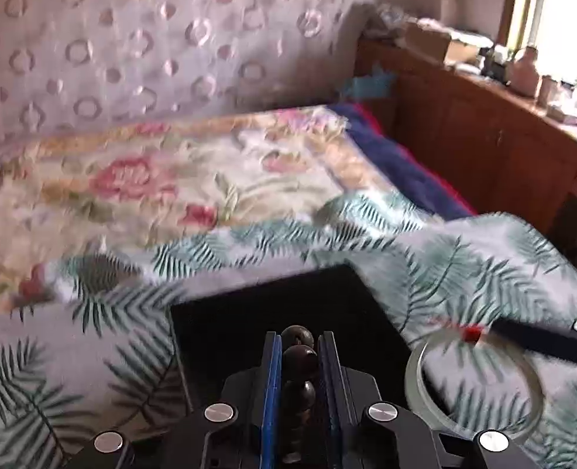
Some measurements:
What's the distance to the point at (255, 21) from the camera position in centimetres? Number only.

170

camera distance: the point at (48, 284) less than the point at (452, 148)? Answer yes or no.

yes

Give the depth of the point at (94, 134) relative to the camera. Give it in centimetres. Number only.

115

I want to know how far the point at (347, 110) is from the camera. Give it in centimetres. Number only.

139

Work out which of the point at (215, 358) and the point at (524, 203) is closer to the camera.

point at (215, 358)

What's the straight distance from the point at (48, 284) over to the point at (524, 203) in centimetres? Number only.

153

